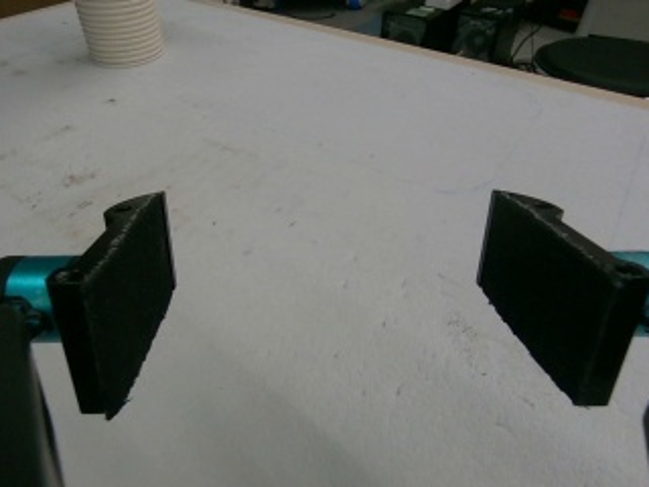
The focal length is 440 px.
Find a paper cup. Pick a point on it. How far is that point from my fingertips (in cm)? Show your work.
Where the fingertips would meet: pixel (326, 276), depth ≈ 11.2 cm
Paper cup: pixel (120, 23), depth ≈ 39.8 cm
Forward = object depth − fingertip depth = 39.8 − 11.2 = 28.6 cm
Right of the fingertips ≈ -16.4 cm
Down from the fingertips ≈ -20.9 cm
Distance = √(forward² + right² + down²) = √(28.6² + (-16.4)² + (-20.9)²) = 39.0 cm
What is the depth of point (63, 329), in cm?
7.5
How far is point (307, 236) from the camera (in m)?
0.240
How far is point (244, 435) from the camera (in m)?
0.162
